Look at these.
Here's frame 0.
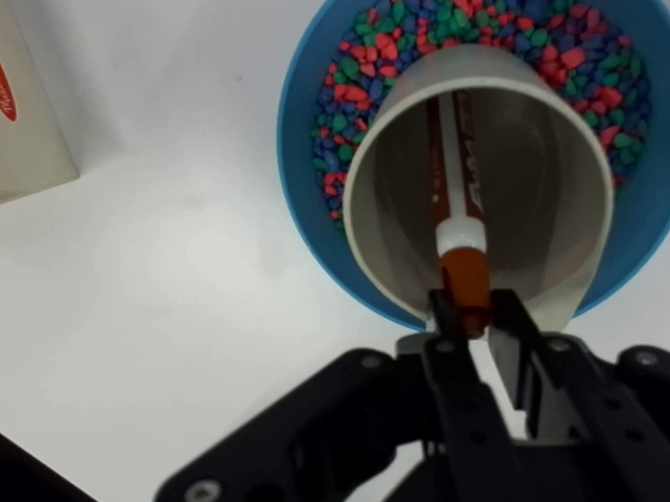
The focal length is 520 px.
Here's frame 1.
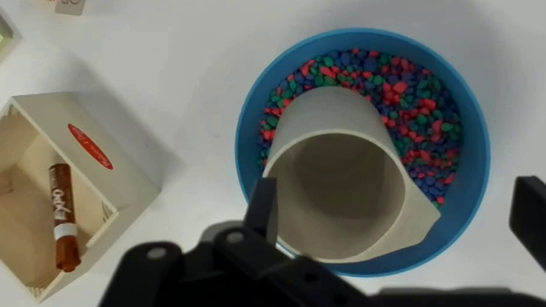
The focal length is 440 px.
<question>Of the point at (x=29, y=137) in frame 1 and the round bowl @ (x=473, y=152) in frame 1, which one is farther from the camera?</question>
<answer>The point at (x=29, y=137) in frame 1.</answer>
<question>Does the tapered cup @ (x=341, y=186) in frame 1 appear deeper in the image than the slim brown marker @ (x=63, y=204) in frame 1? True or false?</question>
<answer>False.</answer>
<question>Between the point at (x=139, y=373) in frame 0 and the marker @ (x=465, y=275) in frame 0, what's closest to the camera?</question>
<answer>The marker @ (x=465, y=275) in frame 0.</answer>
